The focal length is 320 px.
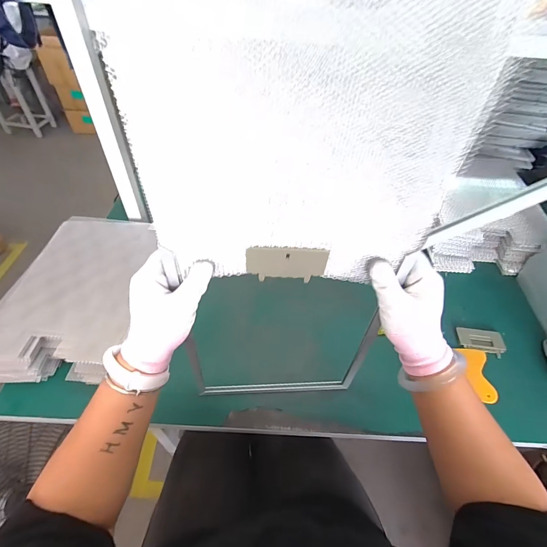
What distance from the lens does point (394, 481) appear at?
1.080 metres

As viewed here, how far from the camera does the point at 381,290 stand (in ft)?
1.093

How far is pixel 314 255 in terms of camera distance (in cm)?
33.9

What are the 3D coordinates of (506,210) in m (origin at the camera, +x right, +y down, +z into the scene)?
(0.196, -0.053, 0.269)

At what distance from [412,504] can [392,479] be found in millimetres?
85

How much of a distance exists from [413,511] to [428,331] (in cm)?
101.4

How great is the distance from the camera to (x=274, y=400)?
0.558 m

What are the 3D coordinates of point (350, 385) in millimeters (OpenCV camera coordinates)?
(136, 199, 567)

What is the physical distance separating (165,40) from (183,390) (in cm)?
64.3

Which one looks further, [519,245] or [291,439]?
[519,245]

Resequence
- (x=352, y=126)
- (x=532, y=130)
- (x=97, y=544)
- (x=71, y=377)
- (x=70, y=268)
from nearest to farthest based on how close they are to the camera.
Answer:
(x=97, y=544)
(x=71, y=377)
(x=70, y=268)
(x=352, y=126)
(x=532, y=130)

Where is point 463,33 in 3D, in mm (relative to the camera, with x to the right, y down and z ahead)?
(331, -417, 556)

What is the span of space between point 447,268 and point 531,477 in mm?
500

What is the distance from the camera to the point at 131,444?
349mm

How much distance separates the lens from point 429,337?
1.131 feet

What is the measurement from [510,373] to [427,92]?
56.5cm

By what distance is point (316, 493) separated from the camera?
60.4 cm

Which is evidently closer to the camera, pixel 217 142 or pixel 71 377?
pixel 71 377

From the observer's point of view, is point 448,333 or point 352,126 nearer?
point 448,333

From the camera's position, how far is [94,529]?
0.326 meters

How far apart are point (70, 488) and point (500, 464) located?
428 millimetres

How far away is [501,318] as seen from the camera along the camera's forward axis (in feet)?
2.228

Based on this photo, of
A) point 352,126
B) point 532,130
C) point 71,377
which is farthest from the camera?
point 532,130
